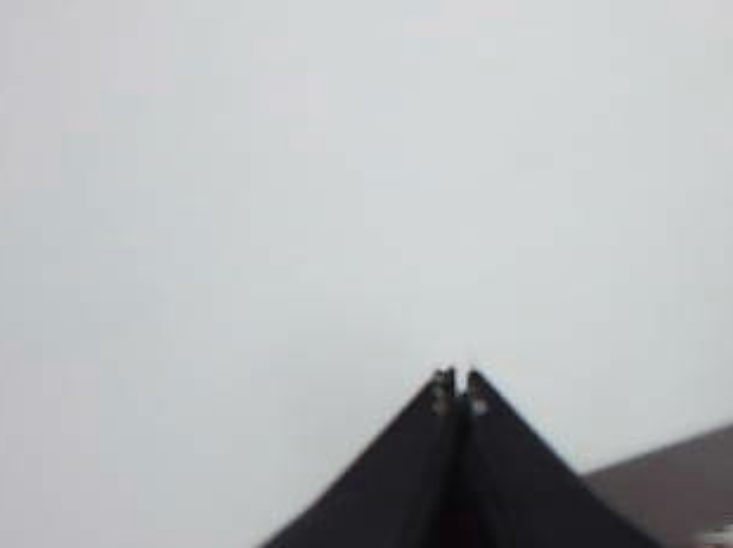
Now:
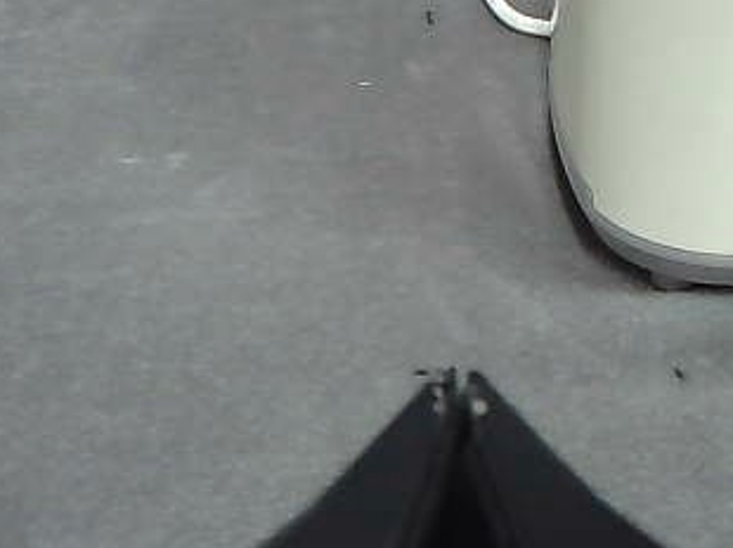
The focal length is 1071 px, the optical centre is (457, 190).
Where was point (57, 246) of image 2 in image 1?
out of view
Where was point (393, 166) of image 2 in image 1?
out of view
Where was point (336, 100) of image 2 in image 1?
out of view
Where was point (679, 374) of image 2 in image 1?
out of view
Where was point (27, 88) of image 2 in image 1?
out of view
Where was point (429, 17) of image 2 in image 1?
out of view
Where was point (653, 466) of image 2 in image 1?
out of view
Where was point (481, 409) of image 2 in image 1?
on the gripper
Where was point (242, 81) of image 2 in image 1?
out of view
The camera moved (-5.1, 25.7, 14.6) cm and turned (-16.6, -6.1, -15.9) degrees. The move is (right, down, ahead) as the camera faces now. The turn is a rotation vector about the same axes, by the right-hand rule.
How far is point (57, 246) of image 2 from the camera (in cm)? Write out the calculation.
Same point in image 1: out of view, so can't triangulate
Depth by eye ≈ 36.4 cm
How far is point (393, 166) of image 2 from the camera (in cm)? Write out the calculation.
Same point in image 1: out of view, so can't triangulate
Depth by eye ≈ 40.1 cm
